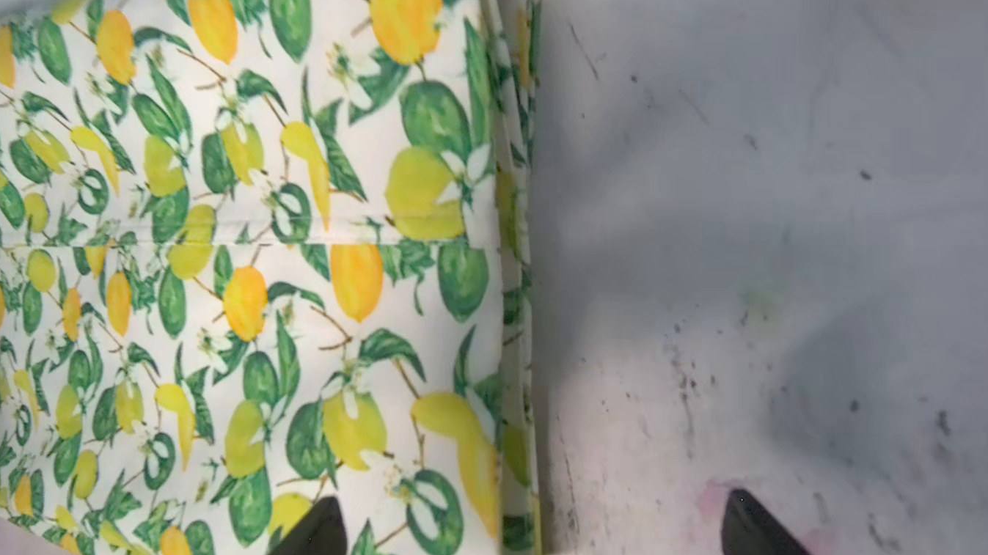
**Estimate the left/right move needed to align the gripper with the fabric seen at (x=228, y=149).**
3.7 inches to the left.

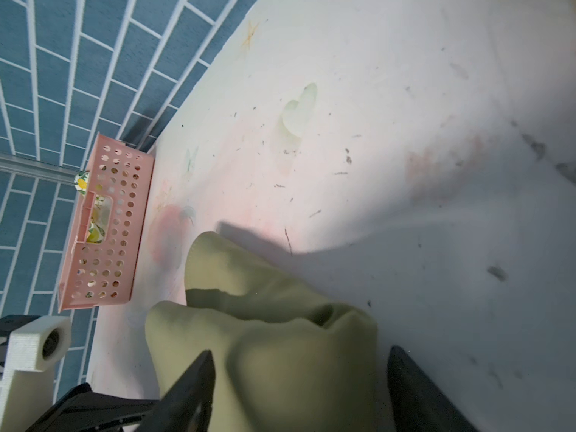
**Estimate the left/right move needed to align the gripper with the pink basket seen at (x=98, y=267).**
11.6 inches to the left.

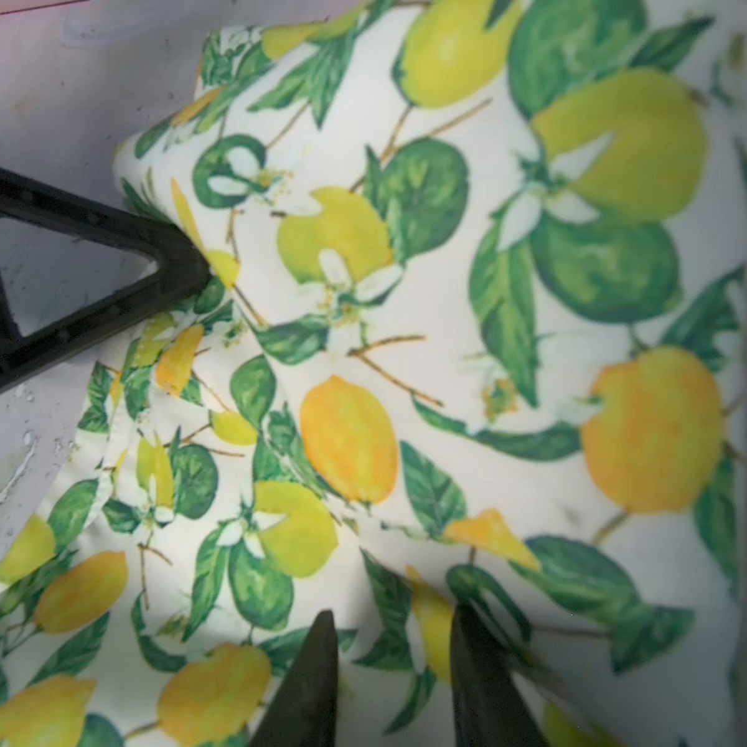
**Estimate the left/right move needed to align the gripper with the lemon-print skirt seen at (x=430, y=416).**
0.3 inches to the right.

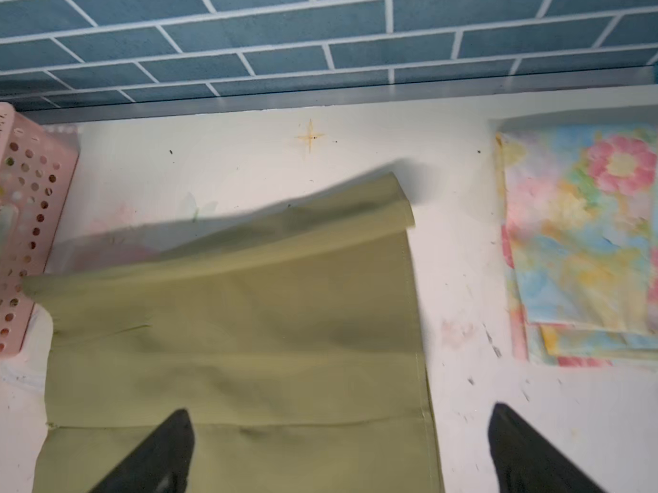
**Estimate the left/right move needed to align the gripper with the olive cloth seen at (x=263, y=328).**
2.7 inches to the left.

